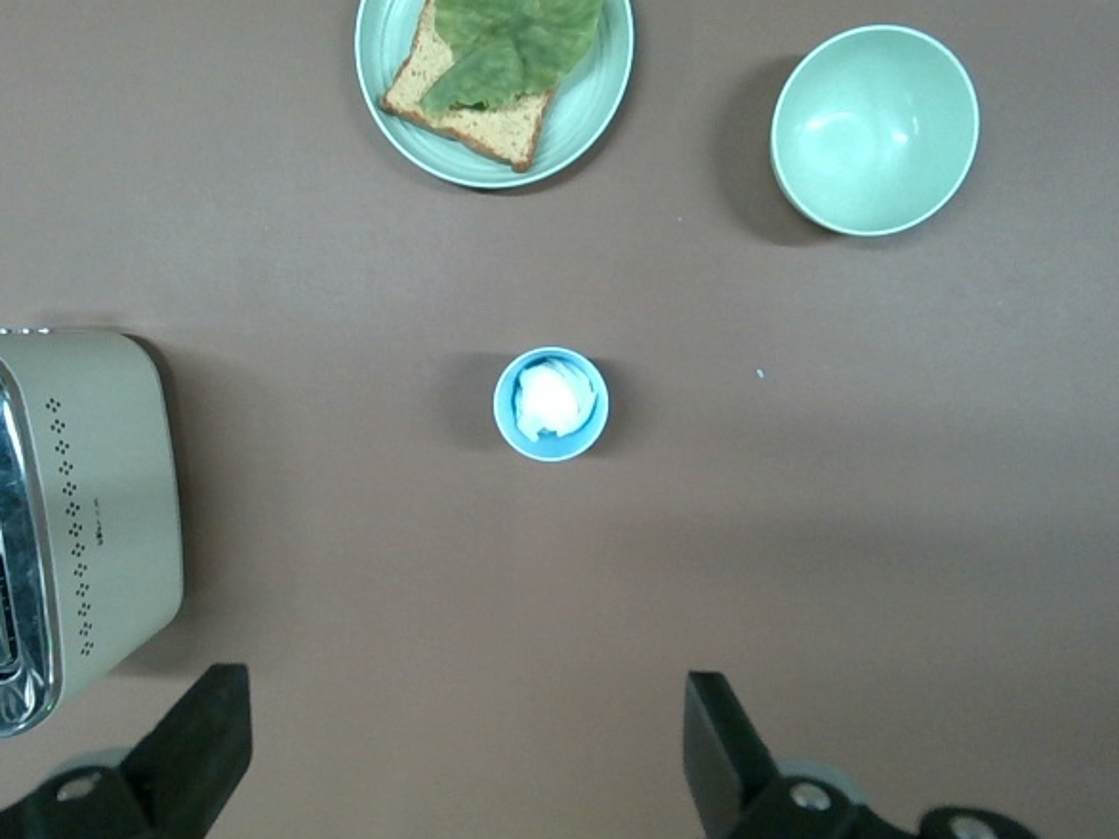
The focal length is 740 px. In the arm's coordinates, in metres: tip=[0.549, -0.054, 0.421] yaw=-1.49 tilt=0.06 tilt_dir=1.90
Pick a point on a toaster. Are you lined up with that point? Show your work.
Toaster: at (40, 546)
Where the gripper would land: (532, 455)
Gap right in the image ≈ -0.287 m
Gap up in the image ≈ -0.028 m
Image right, in the arm's axes = (cos(yaw), sin(yaw)) = (cos(-1.49), sin(-1.49)) = (0.081, -0.997)
Image up, in the arm's axes = (-sin(yaw), cos(yaw)) = (0.997, 0.081)
Move = gap right · image right + gap up · image up = -0.287 · (0.081, -0.997) + (-0.028) · (0.997, 0.081) = (-0.051, 0.284) m
Goal = tip + move = (0.549, -0.054) + (-0.051, 0.284) = (0.498, 0.230) m
Length of the move = √((-0.051)² + 0.284²) = 0.289 m
Lined up (within 0.02 m)? 0.289 ≥ 0.02, so no
